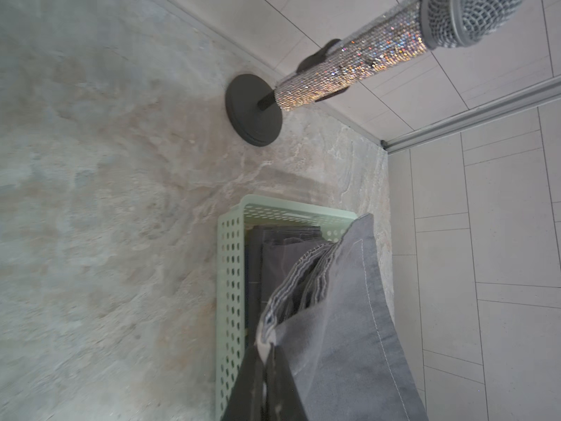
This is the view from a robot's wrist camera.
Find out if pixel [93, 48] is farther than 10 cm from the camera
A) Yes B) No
A
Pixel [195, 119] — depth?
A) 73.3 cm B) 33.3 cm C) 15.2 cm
B
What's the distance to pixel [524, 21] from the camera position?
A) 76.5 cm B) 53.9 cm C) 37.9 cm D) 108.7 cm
C
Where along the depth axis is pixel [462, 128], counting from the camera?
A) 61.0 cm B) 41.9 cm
A
